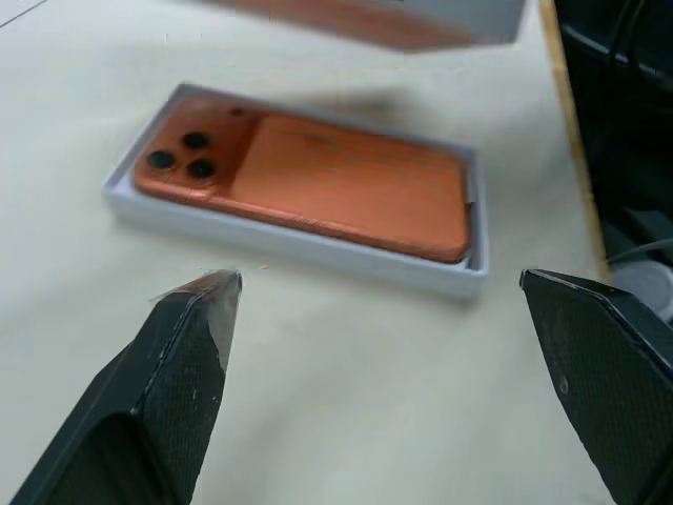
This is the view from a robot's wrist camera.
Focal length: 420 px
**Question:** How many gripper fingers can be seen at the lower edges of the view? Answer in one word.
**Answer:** Two

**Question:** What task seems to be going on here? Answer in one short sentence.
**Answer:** A phone box seems to be getting opened or closed, with its lid held above the table.

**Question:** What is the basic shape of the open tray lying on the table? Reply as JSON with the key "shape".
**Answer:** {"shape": "rectangular"}

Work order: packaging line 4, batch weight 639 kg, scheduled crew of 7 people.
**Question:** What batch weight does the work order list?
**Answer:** The work order lists a batch weight of 639 kg.

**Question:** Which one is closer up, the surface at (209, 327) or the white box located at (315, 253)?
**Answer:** the surface at (209, 327)

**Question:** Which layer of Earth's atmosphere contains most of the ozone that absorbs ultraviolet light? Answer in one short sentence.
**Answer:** Most of that ozone is found in the stratosphere.

